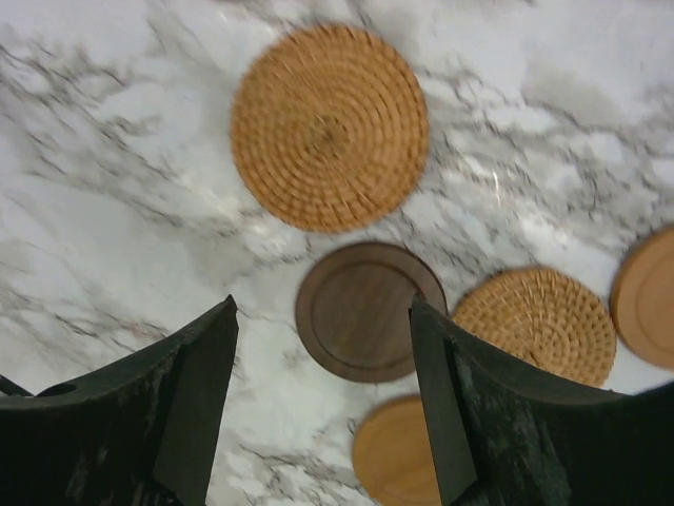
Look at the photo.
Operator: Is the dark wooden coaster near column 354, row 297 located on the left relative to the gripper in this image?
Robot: nope
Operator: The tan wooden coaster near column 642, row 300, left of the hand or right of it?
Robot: right
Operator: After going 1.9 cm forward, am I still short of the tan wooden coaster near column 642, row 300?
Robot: yep
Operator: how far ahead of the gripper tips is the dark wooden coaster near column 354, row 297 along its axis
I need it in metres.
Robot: ~0.057 m
